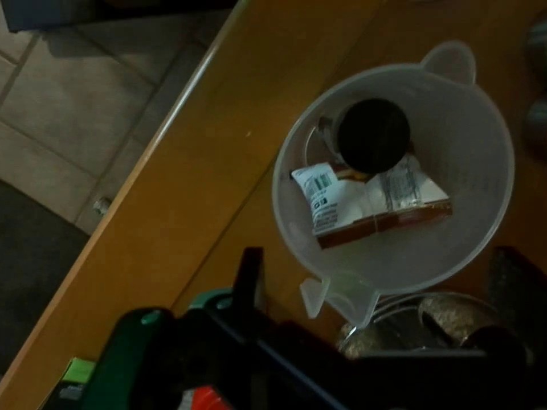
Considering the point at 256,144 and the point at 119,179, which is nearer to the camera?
the point at 256,144

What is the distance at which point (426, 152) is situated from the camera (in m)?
0.300

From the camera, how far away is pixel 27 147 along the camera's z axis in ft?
3.921

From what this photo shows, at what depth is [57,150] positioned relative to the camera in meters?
1.196

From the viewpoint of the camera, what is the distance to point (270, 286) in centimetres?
37.0

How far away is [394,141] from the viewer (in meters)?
0.247

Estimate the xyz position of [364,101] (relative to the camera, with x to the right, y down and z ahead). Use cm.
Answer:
(5.4, -6.1, 24.3)

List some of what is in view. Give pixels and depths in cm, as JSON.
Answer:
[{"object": "jug", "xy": [470, 148], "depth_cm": 25.2}]

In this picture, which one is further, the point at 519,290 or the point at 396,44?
the point at 396,44

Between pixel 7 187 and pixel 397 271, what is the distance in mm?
1247

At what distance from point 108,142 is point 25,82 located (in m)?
0.254

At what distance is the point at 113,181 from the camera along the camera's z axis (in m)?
1.210

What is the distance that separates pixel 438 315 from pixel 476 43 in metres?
0.222

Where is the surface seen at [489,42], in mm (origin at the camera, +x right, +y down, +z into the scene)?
(174, -132, 328)

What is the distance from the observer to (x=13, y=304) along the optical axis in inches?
50.07

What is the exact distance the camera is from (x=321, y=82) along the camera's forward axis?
1.075 feet

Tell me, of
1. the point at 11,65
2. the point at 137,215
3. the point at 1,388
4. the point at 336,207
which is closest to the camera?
the point at 336,207

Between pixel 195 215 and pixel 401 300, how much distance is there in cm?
19.3
